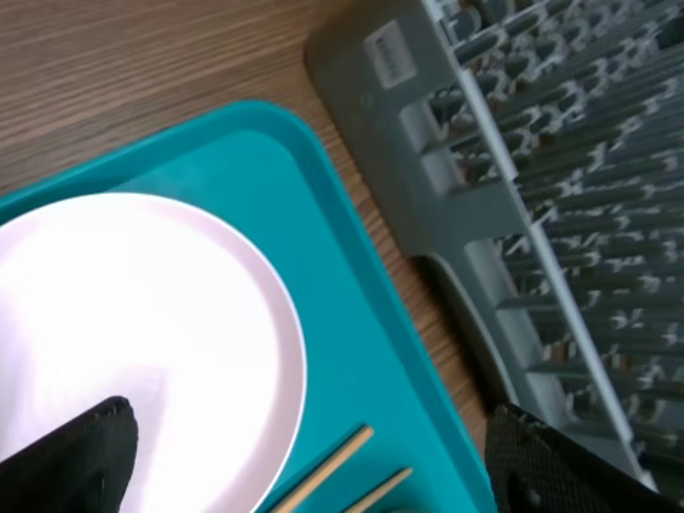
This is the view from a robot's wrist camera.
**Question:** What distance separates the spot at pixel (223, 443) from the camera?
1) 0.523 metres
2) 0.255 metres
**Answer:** 2) 0.255 metres

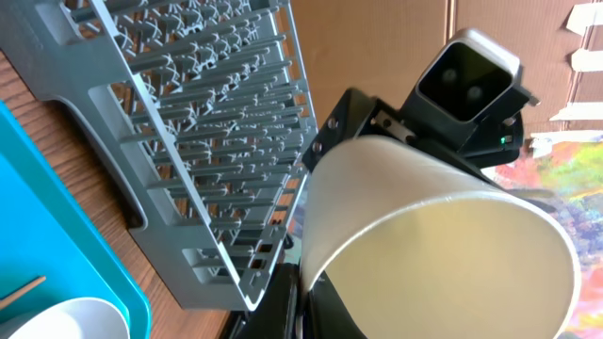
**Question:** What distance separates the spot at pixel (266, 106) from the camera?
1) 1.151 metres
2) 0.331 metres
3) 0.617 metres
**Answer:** 3) 0.617 metres

